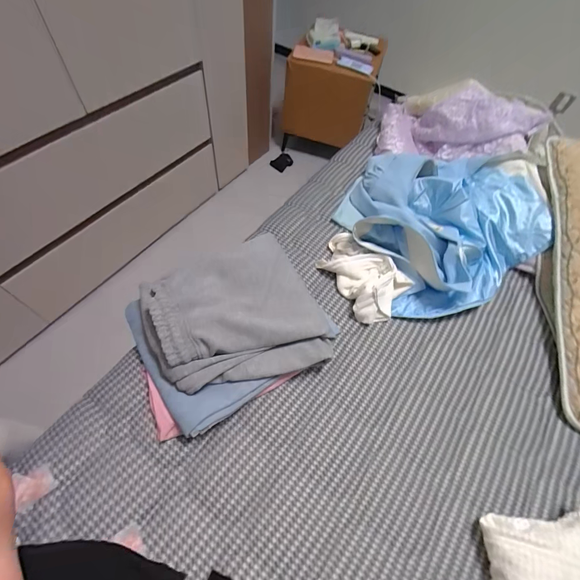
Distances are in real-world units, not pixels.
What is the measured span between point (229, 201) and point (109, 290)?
2.275 feet

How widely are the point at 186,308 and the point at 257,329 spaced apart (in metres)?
0.126

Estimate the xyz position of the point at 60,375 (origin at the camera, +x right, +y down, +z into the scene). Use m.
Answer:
(-1.102, 0.409, 1.507)

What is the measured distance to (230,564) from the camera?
45.1 centimetres

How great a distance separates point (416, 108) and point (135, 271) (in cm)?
125.5

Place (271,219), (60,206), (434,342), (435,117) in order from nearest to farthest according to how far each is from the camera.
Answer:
(434,342) → (271,219) → (435,117) → (60,206)

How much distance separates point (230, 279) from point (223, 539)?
0.407 meters

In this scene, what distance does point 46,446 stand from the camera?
49.7 centimetres

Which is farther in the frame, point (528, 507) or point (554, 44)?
point (554, 44)

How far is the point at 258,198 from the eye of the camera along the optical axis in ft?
5.215

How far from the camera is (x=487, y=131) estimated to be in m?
0.838

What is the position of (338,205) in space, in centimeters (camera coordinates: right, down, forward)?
(12.9, -22.5, 83.9)

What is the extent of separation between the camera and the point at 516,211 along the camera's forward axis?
0.744 meters

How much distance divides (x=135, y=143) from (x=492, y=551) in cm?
112.9

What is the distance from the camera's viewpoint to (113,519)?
454mm

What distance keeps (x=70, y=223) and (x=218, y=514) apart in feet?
3.773

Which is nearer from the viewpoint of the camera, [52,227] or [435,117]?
[435,117]

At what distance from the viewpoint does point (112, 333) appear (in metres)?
1.512

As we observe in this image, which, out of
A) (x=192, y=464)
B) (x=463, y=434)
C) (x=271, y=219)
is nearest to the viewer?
(x=192, y=464)

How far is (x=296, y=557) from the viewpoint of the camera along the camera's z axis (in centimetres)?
46.1

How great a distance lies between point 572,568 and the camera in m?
0.402

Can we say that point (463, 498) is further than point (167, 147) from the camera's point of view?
No

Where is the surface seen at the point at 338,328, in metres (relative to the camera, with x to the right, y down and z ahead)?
(0.100, 0.079, 0.652)
